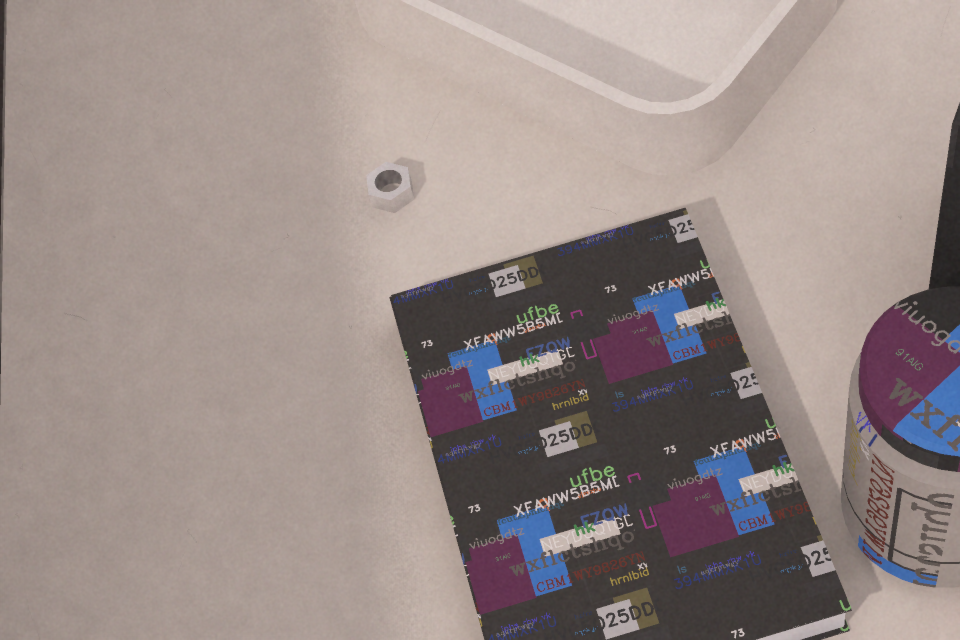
the nut located at (386, 178) vs the book located at (613, 449), which is further away
Answer in a sentence. The nut is farther.
Which is nearer to the camera, would you say: point (880, 475) or point (682, 309)? Tell me briefly. Point (880, 475), I think.
distance camera point (718, 336)
Report lengths in m. Tell me briefly. 0.688 m, roughly.
What distance is point (246, 157) from the camera at? Report lengths in m. Tell me briefly. 0.801 m.
Along the viewing direction, how far away is point (577, 584)? Report lengths in m. Answer in a sentence. I'd say 0.640 m.
Identify the one closer to the camera: point (957, 164) or point (566, 9). Answer in a sentence. Pretty sure it's point (957, 164).
Calculate the distance from point (577, 584) to the book located at (613, 449). Report lengths in m. Answer in a sentence. It comes to 0.058 m.
how far apart point (566, 9) and point (246, 157)
Report lengths in m. Tell me briefly. Roughly 0.169 m.
